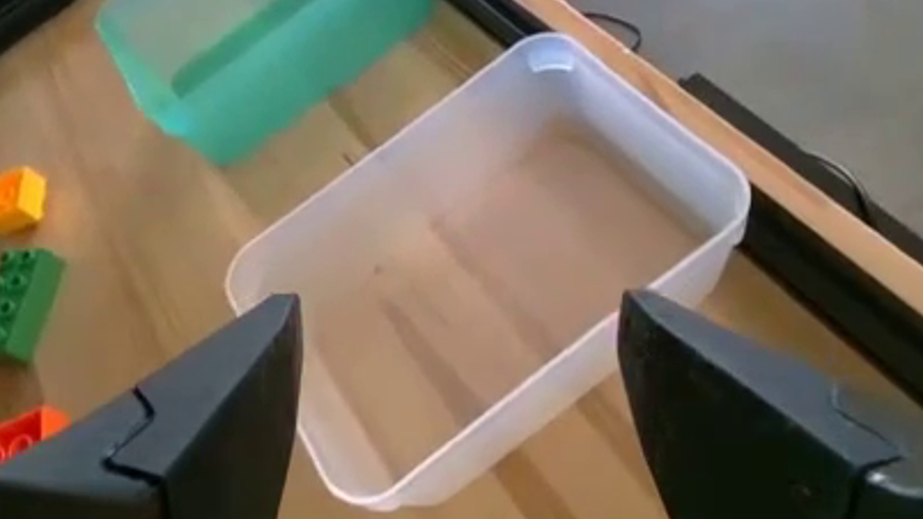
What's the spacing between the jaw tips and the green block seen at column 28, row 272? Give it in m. around 0.391m
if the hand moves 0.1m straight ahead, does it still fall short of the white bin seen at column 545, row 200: yes
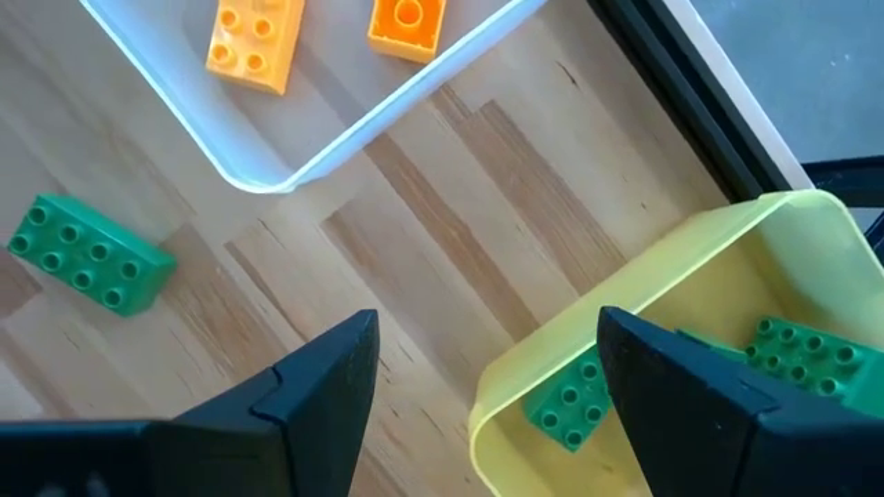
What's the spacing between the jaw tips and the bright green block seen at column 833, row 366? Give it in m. around 0.189m
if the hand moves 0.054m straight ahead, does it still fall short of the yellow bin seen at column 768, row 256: yes
